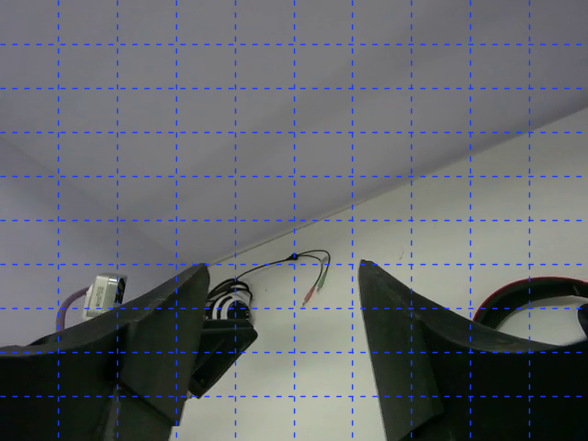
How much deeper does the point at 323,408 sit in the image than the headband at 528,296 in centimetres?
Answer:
11.0 cm
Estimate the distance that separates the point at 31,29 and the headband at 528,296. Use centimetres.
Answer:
93.4 cm
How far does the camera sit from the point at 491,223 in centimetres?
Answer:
60.0 cm
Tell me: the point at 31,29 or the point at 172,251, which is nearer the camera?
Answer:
The point at 31,29
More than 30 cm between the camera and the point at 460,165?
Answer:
Yes
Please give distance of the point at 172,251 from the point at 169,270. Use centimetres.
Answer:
6.5 cm
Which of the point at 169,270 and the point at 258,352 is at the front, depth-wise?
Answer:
The point at 258,352
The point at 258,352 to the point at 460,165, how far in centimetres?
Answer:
55.9 cm
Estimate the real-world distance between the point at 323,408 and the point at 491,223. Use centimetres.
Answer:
41.1 cm
